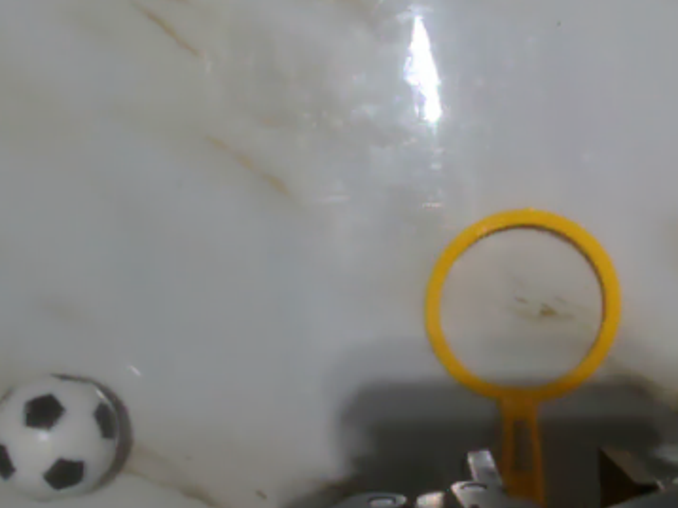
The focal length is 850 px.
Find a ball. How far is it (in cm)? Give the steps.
Location: (53, 448)
Edges: (54, 378), (54, 497)
Apparent size = 497 - 378 = 119 px
Real size ≈ 3.2 cm
Distance = focal length × real size / apparent size = 850 × 3.2 / 119 = 22.9 cm
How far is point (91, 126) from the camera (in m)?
0.26
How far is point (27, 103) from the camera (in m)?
0.26
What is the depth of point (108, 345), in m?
0.26
